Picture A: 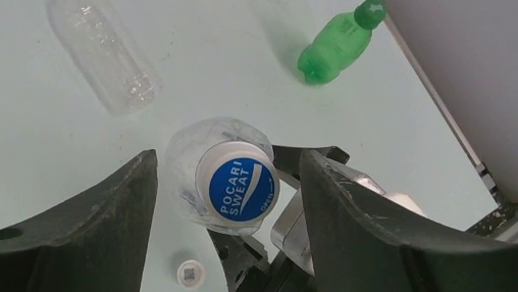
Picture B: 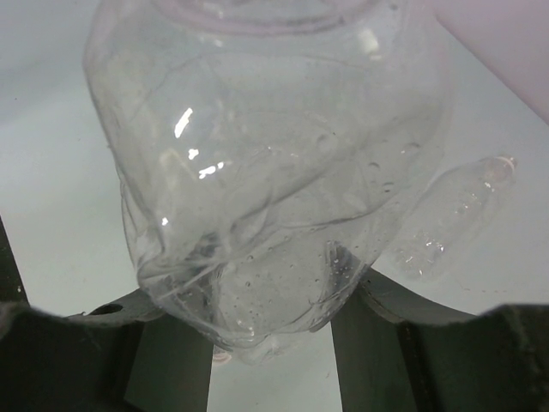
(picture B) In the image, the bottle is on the right.
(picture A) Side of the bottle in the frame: right.
